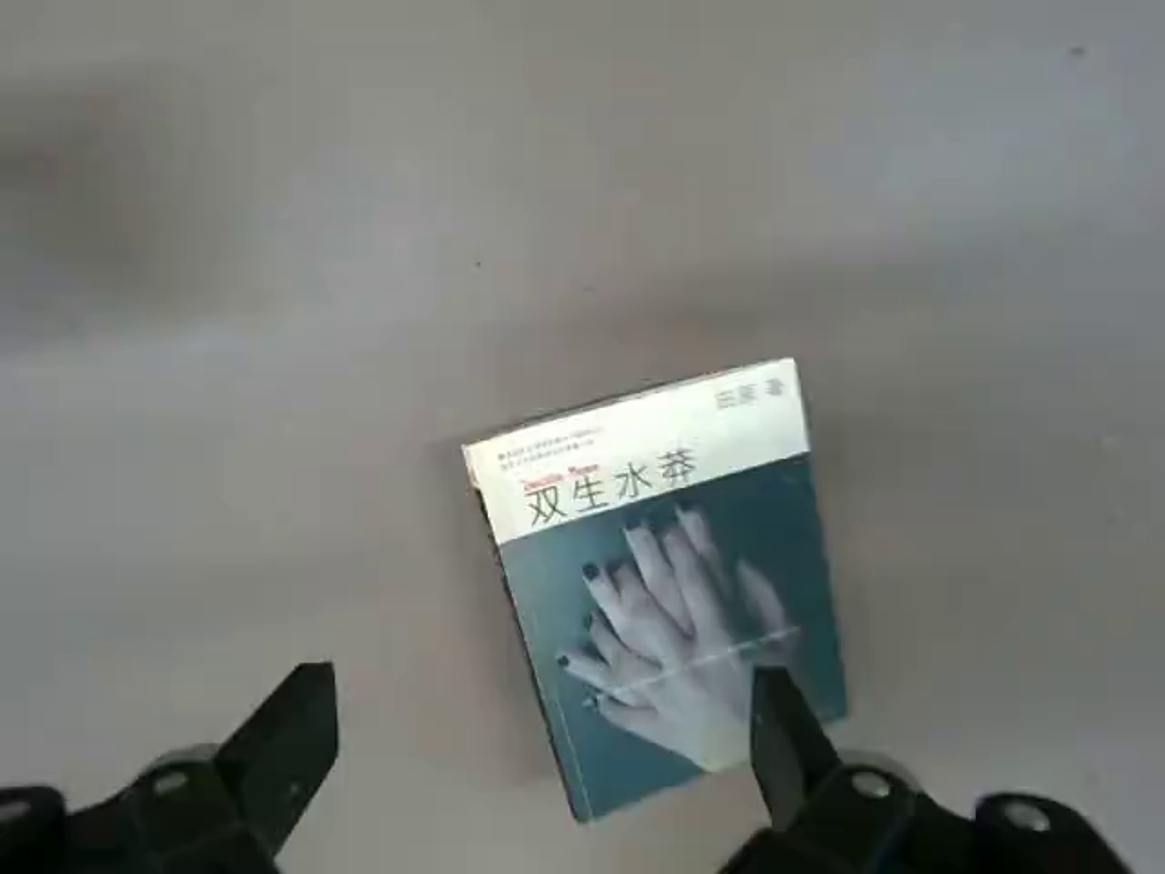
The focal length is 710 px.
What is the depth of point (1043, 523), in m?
0.382
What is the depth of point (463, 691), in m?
0.399
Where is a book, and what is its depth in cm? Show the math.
Pixel: (652, 519)
Opposite edges: (520, 633), (822, 541)
Size in pixels = sqrt((822 - 520)^2 + (633 - 541)^2) = 316 px
True size ≈ 16.2 cm
Depth = focal length * true size / size in pixels = 710 * 16.2 / 316 = 36.4 cm
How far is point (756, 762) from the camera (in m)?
0.131
